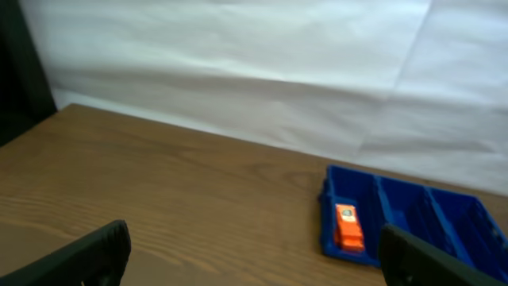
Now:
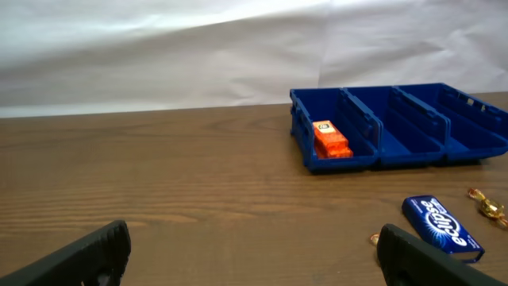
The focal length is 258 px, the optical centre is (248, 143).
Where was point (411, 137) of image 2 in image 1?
hidden
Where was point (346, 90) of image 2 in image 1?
[379, 181]
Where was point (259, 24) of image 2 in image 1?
[319, 90]
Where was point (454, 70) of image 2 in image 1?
[502, 173]
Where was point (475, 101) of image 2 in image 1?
[498, 235]
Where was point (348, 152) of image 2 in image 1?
[361, 246]
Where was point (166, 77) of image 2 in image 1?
[223, 110]
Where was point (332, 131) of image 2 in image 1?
[353, 221]
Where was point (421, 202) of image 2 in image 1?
out of view
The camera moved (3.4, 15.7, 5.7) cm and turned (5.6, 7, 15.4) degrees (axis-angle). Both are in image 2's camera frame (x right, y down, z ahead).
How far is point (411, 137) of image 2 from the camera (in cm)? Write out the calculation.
Same point in image 1: hidden, so can't triangulate
Depth by eye ≈ 43.0 cm
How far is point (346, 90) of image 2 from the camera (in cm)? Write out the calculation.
Same point in image 1: (379, 181)
Lens distortion: small
Corrected for the turn = (379, 181) rotated by (-5.6, -7, -15.4) degrees = (351, 173)
Parallax in y = 173 - 90 = 83 px
Pixels from centre = 173 - 143 = 30 px
Depth = (focal length * move down - pixels from centre * move ahead) / parallax = (258 * 15.7 - 30 * 5.7) / 83 = (4050.6 - 171) / 83 = 3879.6 / 83 = 46.7 cm
